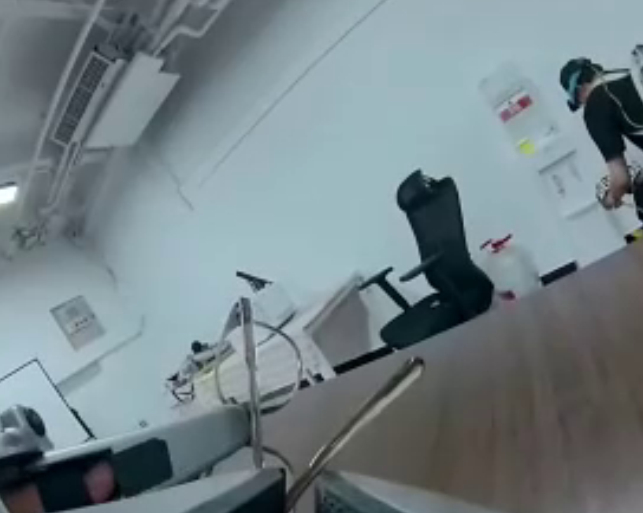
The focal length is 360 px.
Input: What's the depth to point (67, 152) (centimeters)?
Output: 275.7
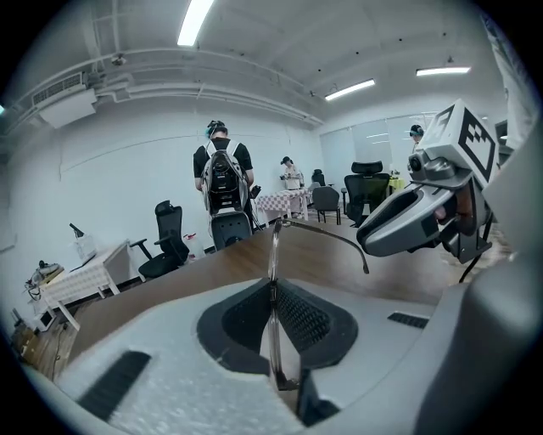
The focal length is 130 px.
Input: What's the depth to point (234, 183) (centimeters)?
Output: 94.0
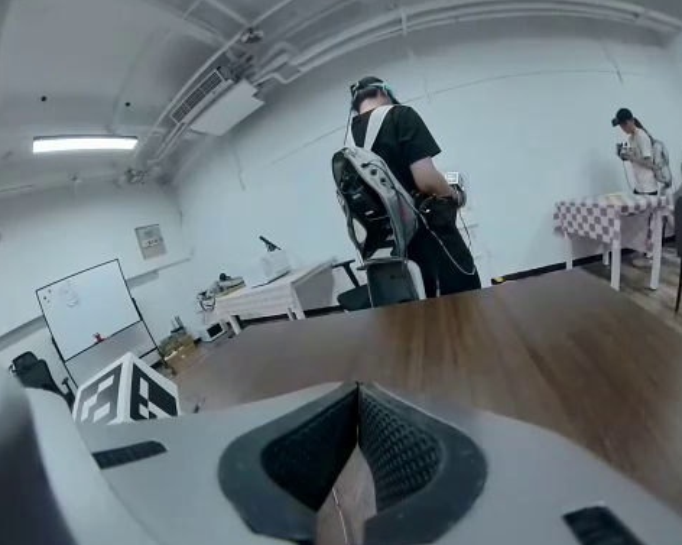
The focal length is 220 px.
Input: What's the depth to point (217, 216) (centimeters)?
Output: 316.1
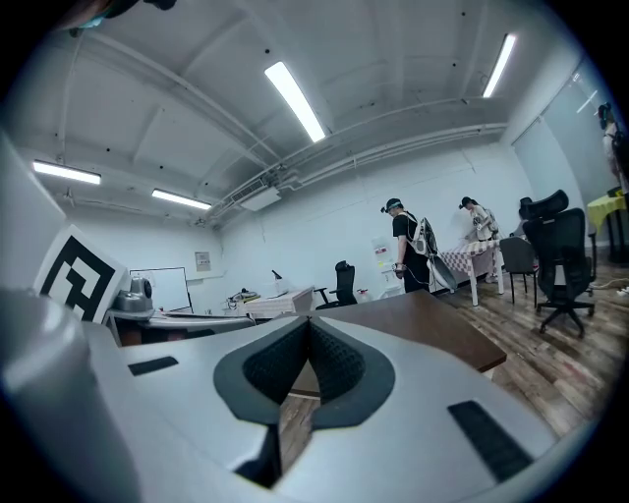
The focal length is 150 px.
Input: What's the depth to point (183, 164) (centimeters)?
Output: 205.4
